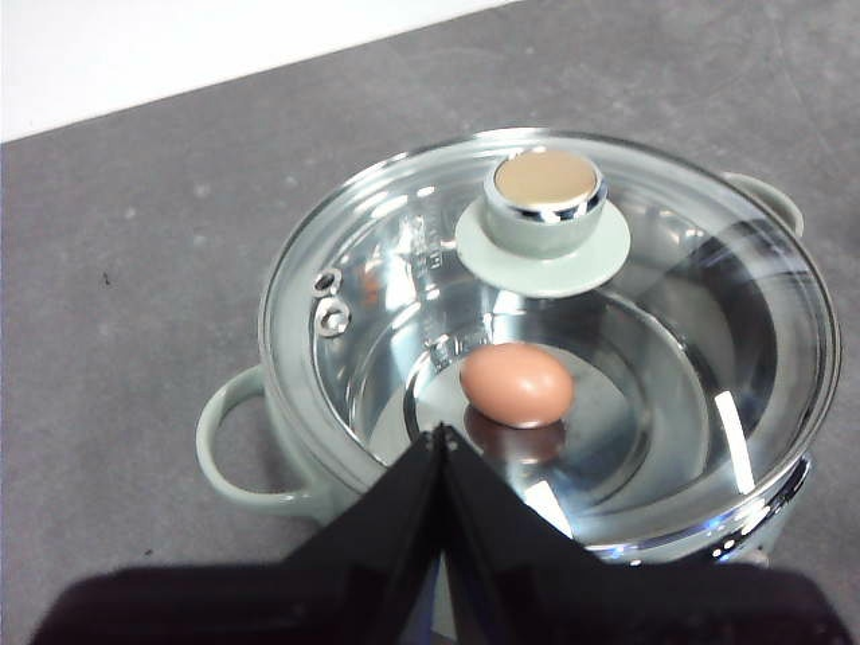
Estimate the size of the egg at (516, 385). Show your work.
Physical size ≈ 5.6 cm
Opposite edges: (461, 385), (573, 385)
Apparent size = 573 - 461 = 112 px
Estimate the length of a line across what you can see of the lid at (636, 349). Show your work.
Physical size ≈ 23.9 cm
Opposite edges: (276, 265), (831, 395)
Apparent size = √((831 - 276)² + (395 - 265)²) = 570 px
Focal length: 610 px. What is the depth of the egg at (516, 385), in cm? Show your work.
Distance from the camera = focal length × physical size / apparent size = 610 × 5.6 / 112 = 30.5 cm
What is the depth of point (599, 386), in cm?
35.1
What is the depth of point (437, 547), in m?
0.12
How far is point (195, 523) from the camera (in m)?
0.36
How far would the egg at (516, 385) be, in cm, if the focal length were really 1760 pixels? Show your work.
Distance from the camera = focal length × physical size / apparent size = 1760 × 5.6 / 112 = 88.0 cm
